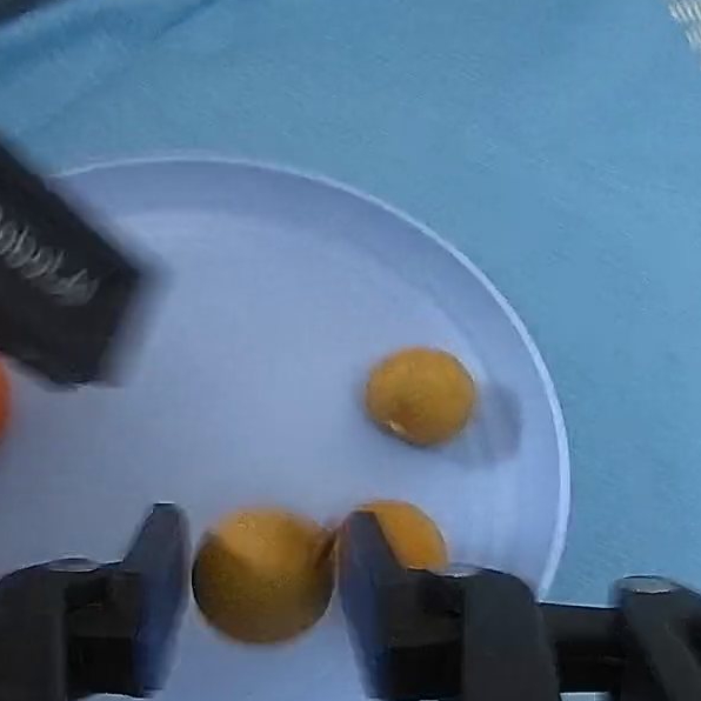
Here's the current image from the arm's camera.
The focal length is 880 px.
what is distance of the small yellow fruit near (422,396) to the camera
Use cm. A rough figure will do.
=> 22 cm
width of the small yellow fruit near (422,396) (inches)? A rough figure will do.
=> 1 in
